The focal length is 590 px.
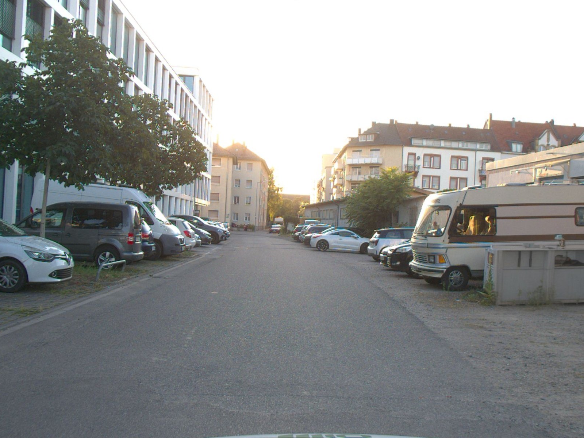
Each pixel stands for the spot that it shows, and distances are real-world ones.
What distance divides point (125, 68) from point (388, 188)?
76.0 feet

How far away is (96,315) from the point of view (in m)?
9.51

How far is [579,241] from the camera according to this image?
15.0 metres

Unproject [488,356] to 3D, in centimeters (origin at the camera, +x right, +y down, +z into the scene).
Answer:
(243, 163, 729)

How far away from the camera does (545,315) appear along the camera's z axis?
36.4 ft

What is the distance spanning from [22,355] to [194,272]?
11.1 meters

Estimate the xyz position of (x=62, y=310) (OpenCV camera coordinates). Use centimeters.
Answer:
(-378, 144, 974)

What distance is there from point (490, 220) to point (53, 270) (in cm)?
1064

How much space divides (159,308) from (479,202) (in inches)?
337

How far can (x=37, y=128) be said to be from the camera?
13.4 metres

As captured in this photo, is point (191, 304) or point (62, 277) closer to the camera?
point (191, 304)

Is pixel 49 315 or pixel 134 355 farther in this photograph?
pixel 49 315

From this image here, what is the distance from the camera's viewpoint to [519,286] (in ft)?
46.7

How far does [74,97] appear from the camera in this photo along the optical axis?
520 inches

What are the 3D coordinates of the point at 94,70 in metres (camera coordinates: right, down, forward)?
(-4.85, -3.47, 14.45)

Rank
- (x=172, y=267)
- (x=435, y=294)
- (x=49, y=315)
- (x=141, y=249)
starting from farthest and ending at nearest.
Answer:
(x=172, y=267) → (x=141, y=249) → (x=435, y=294) → (x=49, y=315)

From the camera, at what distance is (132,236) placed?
16.2 m

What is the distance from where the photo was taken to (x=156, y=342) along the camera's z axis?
756 cm

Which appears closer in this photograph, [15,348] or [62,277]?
[15,348]

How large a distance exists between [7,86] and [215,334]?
25.4ft

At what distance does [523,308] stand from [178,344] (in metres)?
7.61

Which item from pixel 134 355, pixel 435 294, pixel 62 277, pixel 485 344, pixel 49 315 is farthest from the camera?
pixel 435 294

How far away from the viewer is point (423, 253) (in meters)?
15.4
